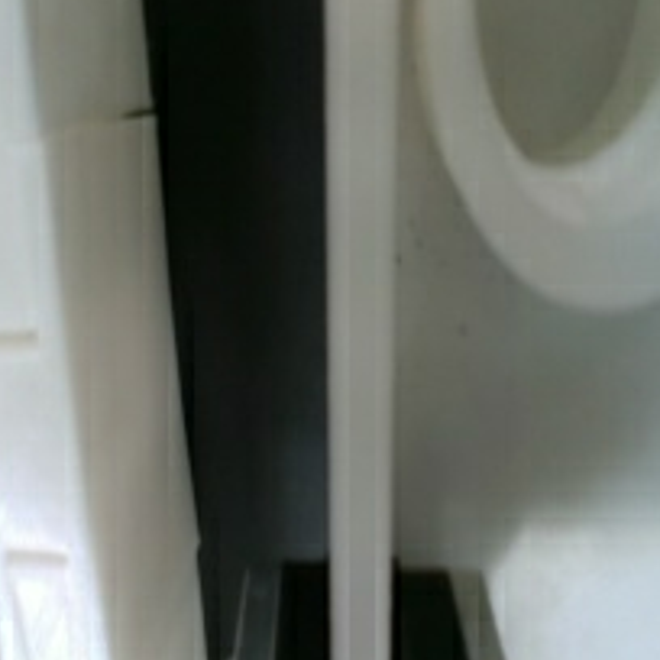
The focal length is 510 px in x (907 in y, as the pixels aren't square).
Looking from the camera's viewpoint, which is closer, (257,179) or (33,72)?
(33,72)

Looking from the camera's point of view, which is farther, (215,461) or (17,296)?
(215,461)

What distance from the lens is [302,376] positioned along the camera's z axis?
0.10m

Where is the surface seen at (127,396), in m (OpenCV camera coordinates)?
(-0.035, 0.006, 0.089)

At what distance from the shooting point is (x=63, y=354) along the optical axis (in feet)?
0.25

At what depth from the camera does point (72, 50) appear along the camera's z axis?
0.08m

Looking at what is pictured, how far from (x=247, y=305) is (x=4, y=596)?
1.92 inches

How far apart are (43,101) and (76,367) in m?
0.02

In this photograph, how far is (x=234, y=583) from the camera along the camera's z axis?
11.0cm

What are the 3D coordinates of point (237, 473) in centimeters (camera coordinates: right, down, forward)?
(-1.9, 1.7, 10.5)

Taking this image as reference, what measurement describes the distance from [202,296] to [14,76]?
39mm

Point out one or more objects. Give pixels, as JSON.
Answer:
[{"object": "round leg socket", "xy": [561, 137]}]

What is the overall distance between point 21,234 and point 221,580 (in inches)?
2.25

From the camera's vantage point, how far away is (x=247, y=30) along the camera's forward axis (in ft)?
0.29

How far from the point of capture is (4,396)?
0.08 meters

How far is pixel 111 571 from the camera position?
0.276ft

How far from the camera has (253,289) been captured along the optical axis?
0.320 feet
